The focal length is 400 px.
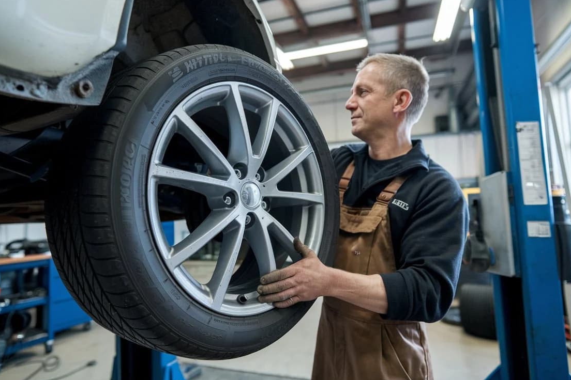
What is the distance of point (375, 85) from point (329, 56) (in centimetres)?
700

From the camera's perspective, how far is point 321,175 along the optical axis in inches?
47.2

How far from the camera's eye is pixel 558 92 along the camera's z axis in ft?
19.3

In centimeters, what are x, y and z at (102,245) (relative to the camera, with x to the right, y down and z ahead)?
(-34, 10, 72)

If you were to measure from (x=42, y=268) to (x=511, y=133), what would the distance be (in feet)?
13.5

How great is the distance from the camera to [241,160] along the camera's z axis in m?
1.00

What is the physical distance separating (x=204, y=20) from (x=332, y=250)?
82 cm

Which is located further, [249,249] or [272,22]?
[272,22]

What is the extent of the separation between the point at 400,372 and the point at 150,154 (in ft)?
3.50

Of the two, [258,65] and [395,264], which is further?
[395,264]

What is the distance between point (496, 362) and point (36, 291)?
4171 millimetres

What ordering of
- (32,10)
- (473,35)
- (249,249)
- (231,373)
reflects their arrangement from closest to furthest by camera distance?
(32,10) < (249,249) < (473,35) < (231,373)

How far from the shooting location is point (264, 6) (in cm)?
602

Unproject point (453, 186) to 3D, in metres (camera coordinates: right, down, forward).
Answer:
(0.58, -0.01, 1.38)

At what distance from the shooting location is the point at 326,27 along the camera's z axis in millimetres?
6662

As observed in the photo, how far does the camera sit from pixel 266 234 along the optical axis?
1.01m

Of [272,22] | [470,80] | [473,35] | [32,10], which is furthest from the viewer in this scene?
[470,80]

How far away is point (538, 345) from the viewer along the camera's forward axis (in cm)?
157

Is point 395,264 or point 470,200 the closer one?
point 395,264

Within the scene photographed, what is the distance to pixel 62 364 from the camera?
336cm

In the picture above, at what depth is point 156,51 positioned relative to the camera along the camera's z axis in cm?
126

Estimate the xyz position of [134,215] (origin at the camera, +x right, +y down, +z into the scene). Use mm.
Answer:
(-293, 49, 758)

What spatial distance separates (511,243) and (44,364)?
364 centimetres
